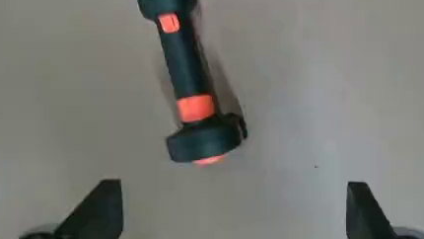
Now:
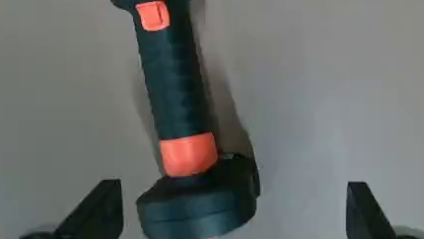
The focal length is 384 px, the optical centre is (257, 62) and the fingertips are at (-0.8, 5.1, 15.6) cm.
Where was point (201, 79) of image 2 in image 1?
[201, 62]
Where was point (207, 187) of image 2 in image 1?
[208, 125]
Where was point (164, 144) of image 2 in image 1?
[179, 102]
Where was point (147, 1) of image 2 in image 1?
[165, 14]
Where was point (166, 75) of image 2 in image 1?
[179, 59]
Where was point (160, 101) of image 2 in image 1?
[176, 74]
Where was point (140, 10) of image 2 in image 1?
[161, 20]
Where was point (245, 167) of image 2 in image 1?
[234, 118]
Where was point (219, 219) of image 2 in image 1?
[217, 144]
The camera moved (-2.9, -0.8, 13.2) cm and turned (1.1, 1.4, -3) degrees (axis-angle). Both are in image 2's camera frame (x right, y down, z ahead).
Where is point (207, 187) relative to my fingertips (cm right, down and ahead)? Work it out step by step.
Match in image 1: (208, 125)
Lens distortion: small
With the camera's turn undone = (208, 125) rotated by (-1.1, -1.4, 3) degrees = (195, 130)
Parallax in y = 130 − 187 = -57 px
Pixels from centre = 130 − 62 = 68 px
Depth = (focal length × move down − pixels from centre × move ahead) / parallax = (384 × (-0.8) − 68 × 13.2) / (-57) = (-307.2 − 897.6) / (-57) = -1204.8 / (-57) = 21.1 cm
Right of the camera = (x − centre x) × depth / focal length = (207 − 257) × 21.1 / 384 = -2.7 cm
Down from the camera = (y − centre y) × depth / focal length = (187 − 62) × 21.1 / 384 = 6.9 cm
From the fingertips = (right, down, depth) − fingertips = (-2.7, 6.9, 21.1) − (-0.8, 5.1, 15.6) = (-1.9, 1.8, 5.5) cm
Between the fingers? no
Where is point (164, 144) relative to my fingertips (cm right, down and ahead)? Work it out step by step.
Match in image 1: (179, 102)
Lens distortion: small
With the camera's turn undone = (179, 102) rotated by (-1.1, -1.4, 3) degrees = (167, 105)
Parallax in y = 105 − 144 = -39 px
Pixels from centre = 105 − 62 = 43 px
Depth = (focal length × move down − pixels from centre × move ahead) / parallax = (384 × (-0.8) − 43 × 13.2) / (-39) = (-307.2 − 567.6) / (-39) = -874.8 / (-39) = 22.4 cm
Right of the camera = (x − centre x) × depth / focal length = (164 − 257) × 22.4 / 384 = -5.4 cm
Down from the camera = (y − centre y) × depth / focal length = (144 − 62) × 22.4 / 384 = 4.8 cm
From the fingertips = (right, down, depth) − fingertips = (-5.4, 4.8, 22.4) − (-0.8, 5.1, 15.6) = (-4.6, -0.3, 6.8) cm
Between the fingers? no
